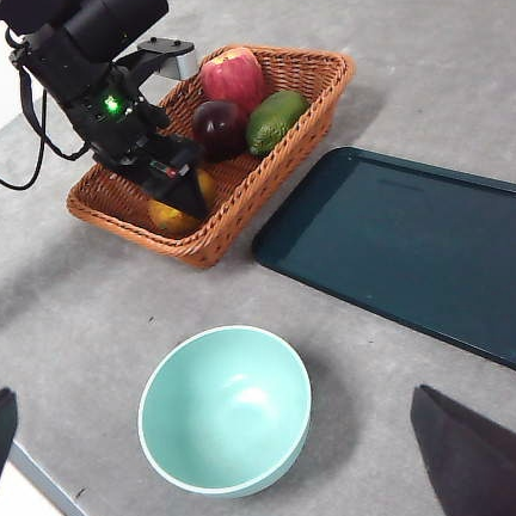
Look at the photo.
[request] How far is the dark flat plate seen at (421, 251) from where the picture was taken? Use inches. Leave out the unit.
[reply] 17.7
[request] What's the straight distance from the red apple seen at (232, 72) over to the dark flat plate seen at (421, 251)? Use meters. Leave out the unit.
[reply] 0.281
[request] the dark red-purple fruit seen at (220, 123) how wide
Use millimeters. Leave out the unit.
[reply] 55
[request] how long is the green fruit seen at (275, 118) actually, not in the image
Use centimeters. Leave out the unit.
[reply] 7.4
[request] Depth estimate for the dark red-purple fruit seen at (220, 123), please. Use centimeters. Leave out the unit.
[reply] 55.2
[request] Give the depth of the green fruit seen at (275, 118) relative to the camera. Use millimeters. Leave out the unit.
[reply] 533
